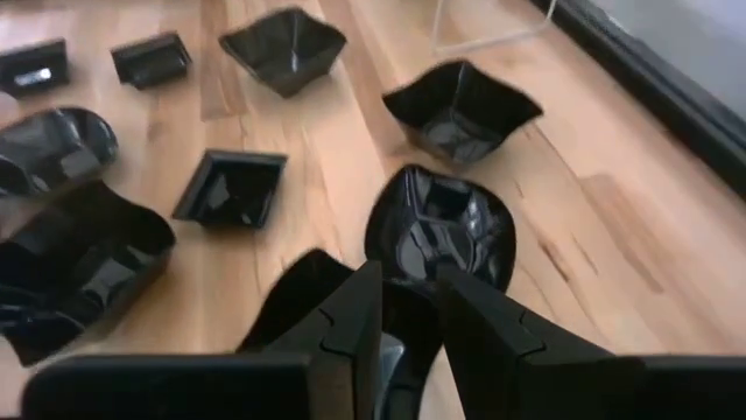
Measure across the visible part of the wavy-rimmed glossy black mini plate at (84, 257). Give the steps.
Real span ≈ 7.8 cm
Edges: (34, 217), (115, 319)
Apparent span = √((115 - 34)² + (319 - 217)²) = 130 px
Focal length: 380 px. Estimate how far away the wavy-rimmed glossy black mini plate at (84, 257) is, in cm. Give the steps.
Distance = focal length × real span / apparent span = 380 × 7.8 / 130 = 22.8 cm
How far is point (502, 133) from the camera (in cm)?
28.0
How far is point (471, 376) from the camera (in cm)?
7.9
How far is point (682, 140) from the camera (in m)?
0.288
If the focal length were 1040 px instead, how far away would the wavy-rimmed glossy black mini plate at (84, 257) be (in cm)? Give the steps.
Distance = focal length × real span / apparent span = 1040 × 7.8 / 130 = 62.4 cm
